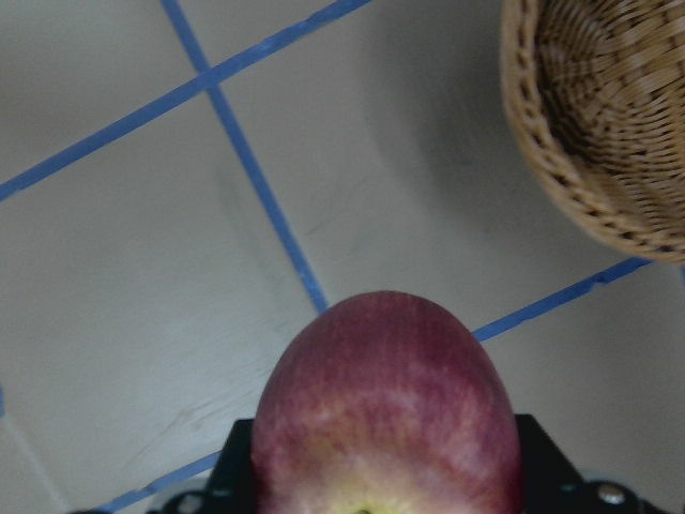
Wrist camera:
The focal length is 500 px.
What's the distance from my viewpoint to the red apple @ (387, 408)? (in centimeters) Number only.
11.8
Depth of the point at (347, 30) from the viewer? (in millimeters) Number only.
316
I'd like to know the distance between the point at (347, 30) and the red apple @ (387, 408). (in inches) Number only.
10.5
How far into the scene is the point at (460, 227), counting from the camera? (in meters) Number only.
0.338
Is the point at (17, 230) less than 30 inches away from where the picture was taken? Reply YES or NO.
YES
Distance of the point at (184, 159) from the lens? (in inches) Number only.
13.0
